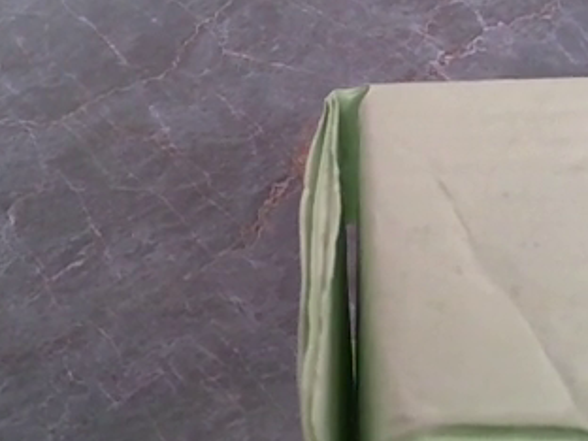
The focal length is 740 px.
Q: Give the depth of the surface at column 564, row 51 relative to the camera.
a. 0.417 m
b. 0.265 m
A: b
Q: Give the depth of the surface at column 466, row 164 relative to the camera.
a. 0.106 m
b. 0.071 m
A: b
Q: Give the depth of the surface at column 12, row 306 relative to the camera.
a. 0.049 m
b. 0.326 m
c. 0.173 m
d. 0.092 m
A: c
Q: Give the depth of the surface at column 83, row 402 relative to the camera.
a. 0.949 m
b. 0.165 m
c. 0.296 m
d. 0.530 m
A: b
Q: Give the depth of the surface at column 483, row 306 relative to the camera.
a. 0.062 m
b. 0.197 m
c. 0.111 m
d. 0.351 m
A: a
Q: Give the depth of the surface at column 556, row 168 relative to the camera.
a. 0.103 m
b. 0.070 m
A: b
